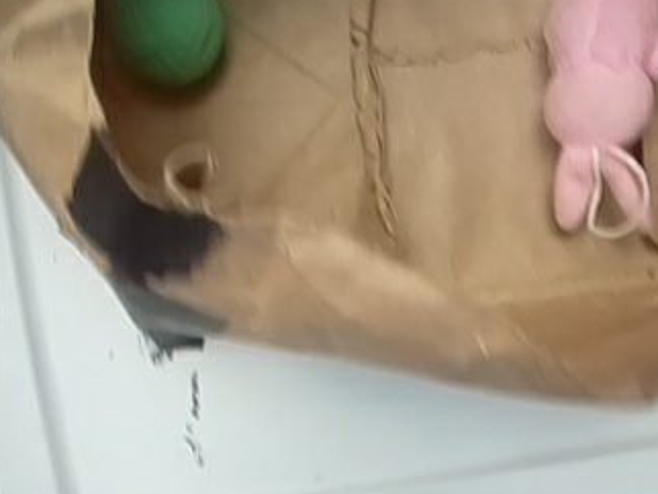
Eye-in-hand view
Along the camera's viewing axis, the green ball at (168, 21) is 254 mm out.
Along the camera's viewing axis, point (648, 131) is 264 mm out.
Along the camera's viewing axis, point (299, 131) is 273 mm out.
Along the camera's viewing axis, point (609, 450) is 249 mm out.
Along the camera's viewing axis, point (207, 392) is 261 mm out.
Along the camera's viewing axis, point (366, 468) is 253 mm out.
